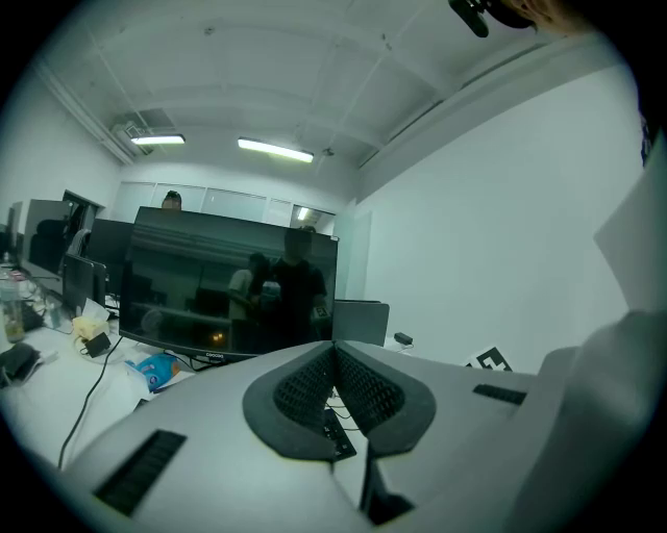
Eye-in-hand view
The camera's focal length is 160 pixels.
- Could you work out the distance between the spot at (331, 137) and the spot at (461, 219)? Give it in m.
= 2.63
- What's the distance from my viewpoint to the spot at (331, 137)? Give it in m.
= 2.48
- Find the difference in distance from the camera, the spot at (456, 229) versus the spot at (229, 299). Give it in m.
= 0.94
- Please report the distance between the lens and the spot at (461, 219). Give it in m.
= 1.27
- I want to know how far the spot at (460, 234) is from the camera. Give it in m.
= 1.28
- Camera distance of the spot at (438, 173)? Give it in m.
= 1.55
- Tell me if the spot at (268, 248) is beyond 0.2 metres from the camera.
= yes
